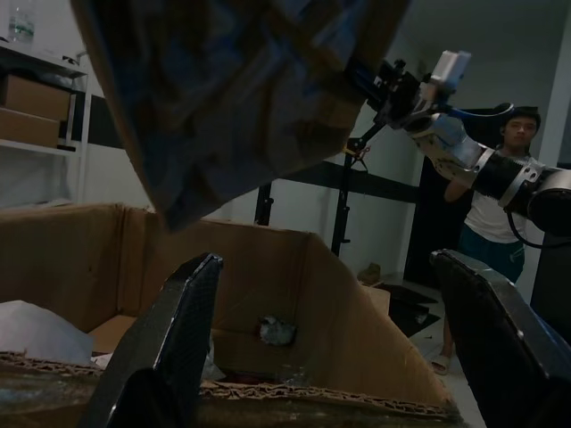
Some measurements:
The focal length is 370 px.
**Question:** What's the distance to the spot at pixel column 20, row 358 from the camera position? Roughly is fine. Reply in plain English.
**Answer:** In this image, the depth of the spot at pixel column 20, row 358 is roughly 13 cm.

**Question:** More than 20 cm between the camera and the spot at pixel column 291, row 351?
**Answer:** Yep

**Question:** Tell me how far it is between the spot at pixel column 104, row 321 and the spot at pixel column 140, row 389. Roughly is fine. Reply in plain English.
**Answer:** The straight-line distance between the spot at pixel column 104, row 321 and the spot at pixel column 140, row 389 is 47 cm.

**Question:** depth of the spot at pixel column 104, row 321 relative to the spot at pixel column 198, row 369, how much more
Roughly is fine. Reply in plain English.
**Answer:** Relative to the camera, the spot at pixel column 104, row 321 is deeper than the spot at pixel column 198, row 369 by 38 cm.

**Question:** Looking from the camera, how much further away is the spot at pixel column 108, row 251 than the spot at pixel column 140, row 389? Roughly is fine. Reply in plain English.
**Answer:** From the viewpoint, the spot at pixel column 108, row 251 is farther than the spot at pixel column 140, row 389 by approximately 39 cm.

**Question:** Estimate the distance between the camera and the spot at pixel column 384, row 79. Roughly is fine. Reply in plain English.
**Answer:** The spot at pixel column 384, row 79 appears at a camera distance of 42 cm.

